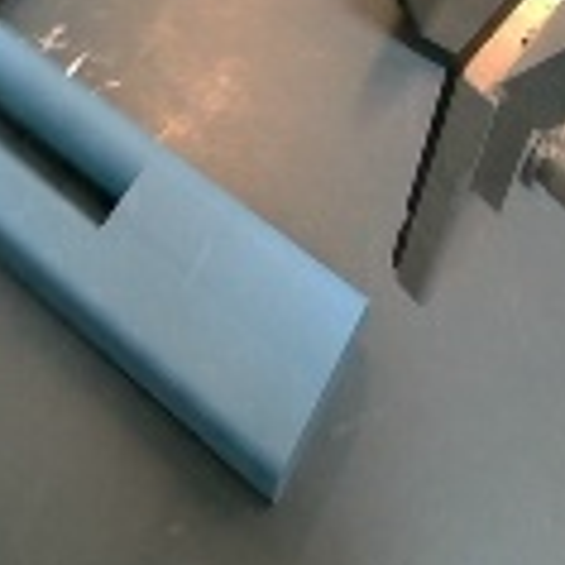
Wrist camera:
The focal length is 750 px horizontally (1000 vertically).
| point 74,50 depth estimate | 27.5 centimetres |
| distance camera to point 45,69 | 24.6 centimetres |
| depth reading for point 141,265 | 21.9 centimetres |
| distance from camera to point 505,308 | 24.7 centimetres |
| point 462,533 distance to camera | 21.8 centimetres |
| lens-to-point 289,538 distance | 21.2 centimetres |
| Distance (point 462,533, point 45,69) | 17.0 centimetres |
